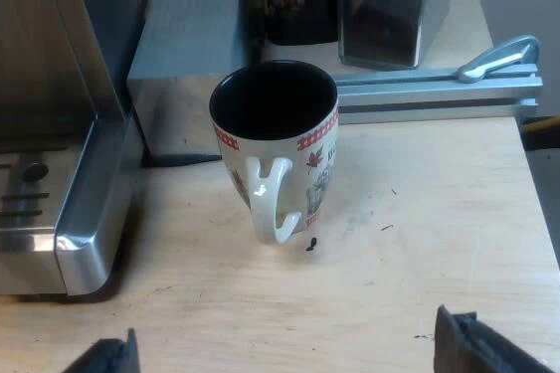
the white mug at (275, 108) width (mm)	74
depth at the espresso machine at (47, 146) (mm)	450
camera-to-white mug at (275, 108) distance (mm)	431
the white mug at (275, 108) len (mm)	117
